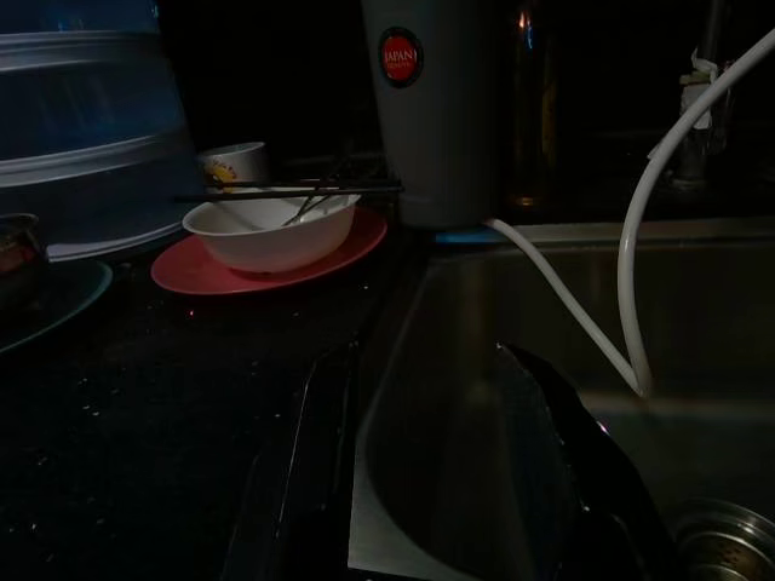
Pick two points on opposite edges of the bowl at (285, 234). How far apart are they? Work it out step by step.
True size: about 12.0 cm
Edges: (202, 240), (348, 231)
Size in the image = sqrt((348 - 202)^2 + (240 - 231)^2) = 146 px
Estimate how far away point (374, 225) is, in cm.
46.4
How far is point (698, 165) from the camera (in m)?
0.488
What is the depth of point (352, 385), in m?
0.088
